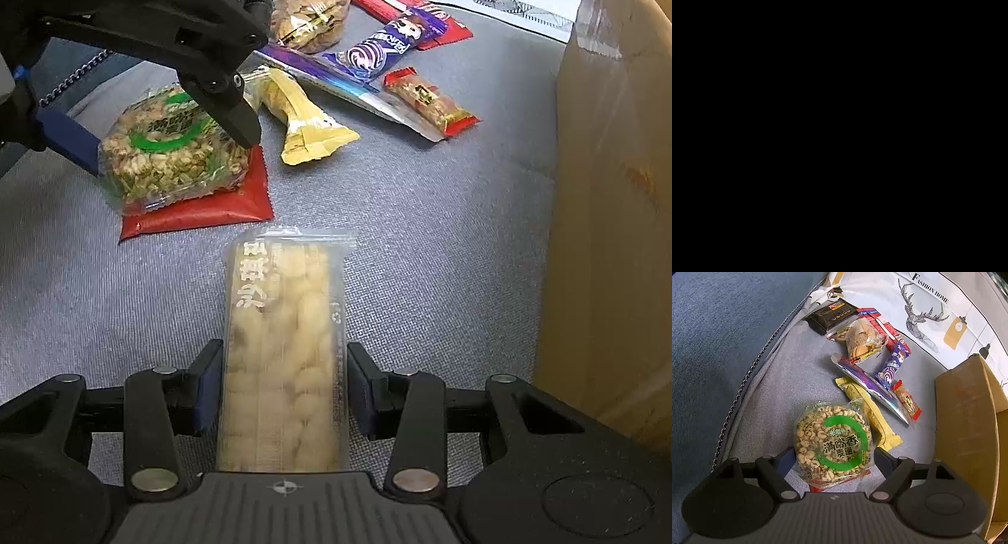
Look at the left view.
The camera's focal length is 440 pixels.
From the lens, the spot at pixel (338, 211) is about twenty-two centimetres away.
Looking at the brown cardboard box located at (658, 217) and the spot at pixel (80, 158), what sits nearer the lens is the brown cardboard box located at (658, 217).
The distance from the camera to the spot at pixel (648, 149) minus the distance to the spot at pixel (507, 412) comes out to three centimetres.
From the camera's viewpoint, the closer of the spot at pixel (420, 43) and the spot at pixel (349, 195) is the spot at pixel (349, 195).
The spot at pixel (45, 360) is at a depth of sixteen centimetres.
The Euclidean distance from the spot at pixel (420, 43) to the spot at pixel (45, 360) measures thirty-four centimetres.
